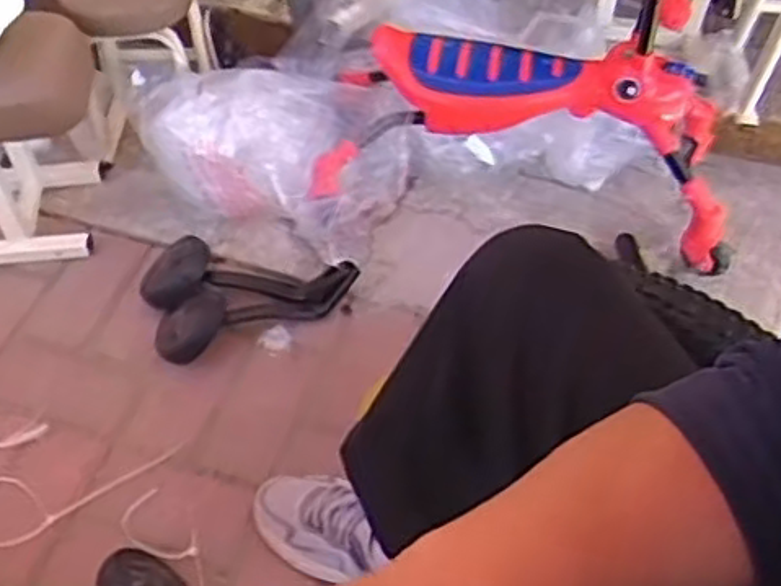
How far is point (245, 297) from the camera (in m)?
1.205
